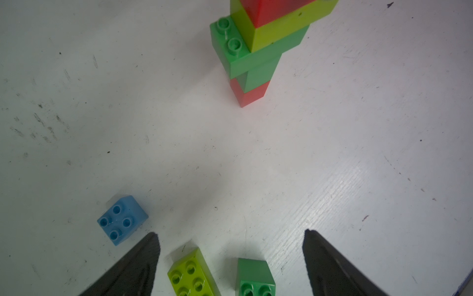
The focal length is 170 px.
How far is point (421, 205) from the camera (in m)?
0.194
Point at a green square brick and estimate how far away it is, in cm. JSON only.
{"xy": [255, 281], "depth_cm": 14.7}
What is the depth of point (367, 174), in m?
0.198
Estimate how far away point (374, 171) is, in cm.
19.9
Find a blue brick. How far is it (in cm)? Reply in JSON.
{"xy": [125, 216], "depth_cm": 16.9}
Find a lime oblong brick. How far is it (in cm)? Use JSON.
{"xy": [189, 274], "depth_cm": 15.9}
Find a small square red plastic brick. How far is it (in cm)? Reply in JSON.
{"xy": [247, 98], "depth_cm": 18.4}
